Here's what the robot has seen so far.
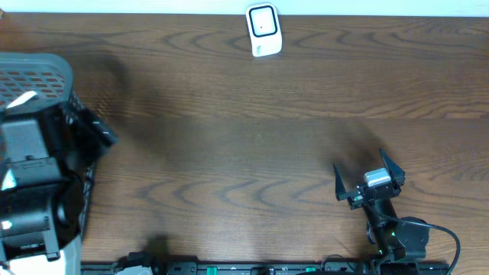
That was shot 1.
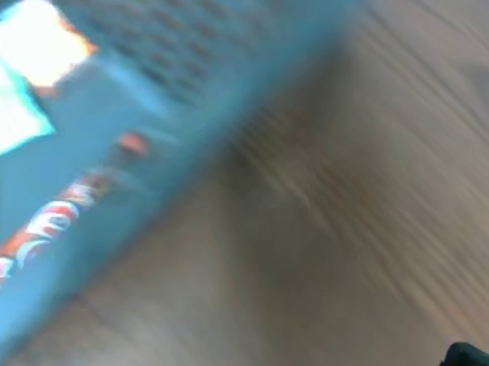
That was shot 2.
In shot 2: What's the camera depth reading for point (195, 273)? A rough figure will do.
17 in
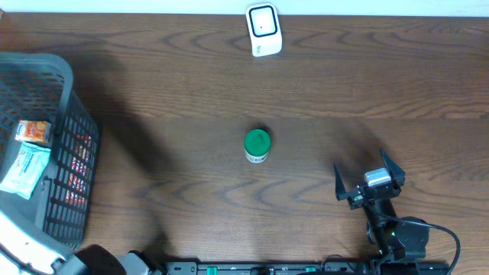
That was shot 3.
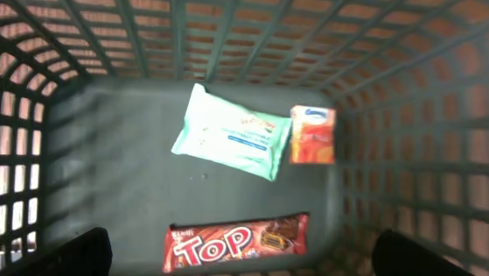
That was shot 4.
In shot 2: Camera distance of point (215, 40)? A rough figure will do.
14 in
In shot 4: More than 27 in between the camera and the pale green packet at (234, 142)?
Nope
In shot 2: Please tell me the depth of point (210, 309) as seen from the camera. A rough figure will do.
17 in
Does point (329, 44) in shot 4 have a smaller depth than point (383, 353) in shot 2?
Yep
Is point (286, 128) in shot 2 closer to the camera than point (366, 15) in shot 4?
Nope
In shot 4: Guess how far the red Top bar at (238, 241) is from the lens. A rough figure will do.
13 in
